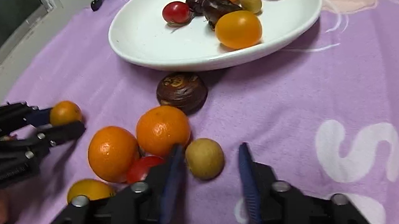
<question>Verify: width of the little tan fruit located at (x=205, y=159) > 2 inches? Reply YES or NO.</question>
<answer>NO.</answer>
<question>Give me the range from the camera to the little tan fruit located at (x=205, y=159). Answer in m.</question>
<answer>0.113 metres.</answer>
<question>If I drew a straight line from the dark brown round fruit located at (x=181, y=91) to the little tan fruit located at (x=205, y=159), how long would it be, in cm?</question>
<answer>5.6 centimetres.</answer>
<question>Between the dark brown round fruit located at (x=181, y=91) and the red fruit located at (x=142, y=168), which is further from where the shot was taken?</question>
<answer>The dark brown round fruit.</answer>
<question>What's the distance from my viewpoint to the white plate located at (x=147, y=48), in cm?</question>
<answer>21.4 centimetres.</answer>
